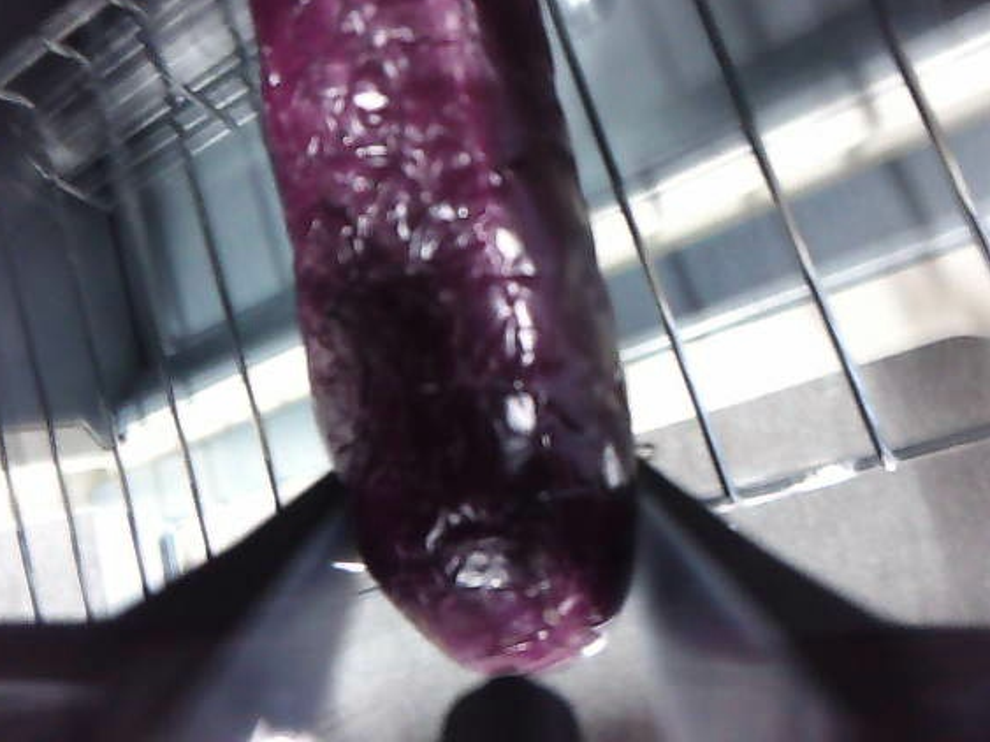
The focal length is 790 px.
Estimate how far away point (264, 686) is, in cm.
8.5
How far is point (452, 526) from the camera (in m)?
0.10
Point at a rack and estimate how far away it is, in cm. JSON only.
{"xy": [751, 285], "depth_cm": 16.2}
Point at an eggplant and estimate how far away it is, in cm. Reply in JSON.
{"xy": [431, 268], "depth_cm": 9.4}
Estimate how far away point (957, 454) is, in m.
0.18
